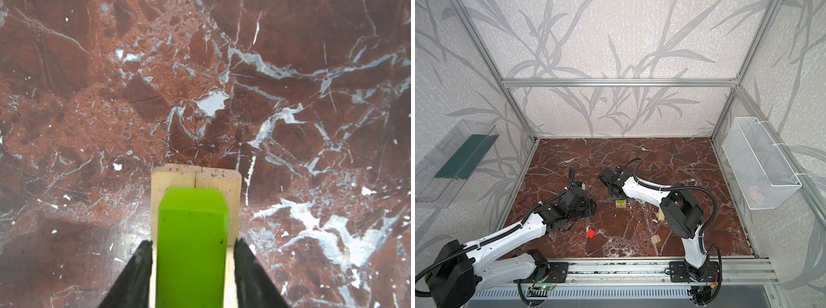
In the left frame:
The lateral offset of the lime-green bar seen at (192, 249) from the gripper fingertips is 0.2 centimeters right.
In the gripper's own frame, the lime-green bar seen at (192, 249)'s up/down displacement from the approach line is 0.7 centimeters up.
The lime-green bar seen at (192, 249) lies at roughly 8.7 centimeters from the camera.
